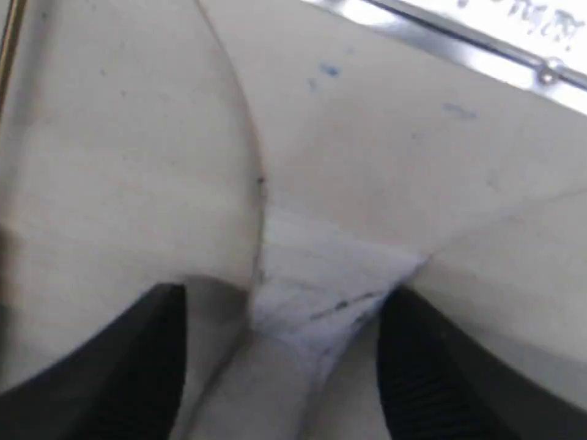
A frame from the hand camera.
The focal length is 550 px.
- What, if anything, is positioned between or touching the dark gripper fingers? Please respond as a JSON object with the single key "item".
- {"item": "pale, flexible, fabric-like material"}
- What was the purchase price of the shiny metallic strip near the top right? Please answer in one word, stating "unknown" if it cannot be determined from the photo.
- Unknown
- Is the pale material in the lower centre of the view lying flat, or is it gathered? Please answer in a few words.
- Gathered and creased
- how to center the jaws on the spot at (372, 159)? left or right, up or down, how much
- 0.017m right and 0.038m up
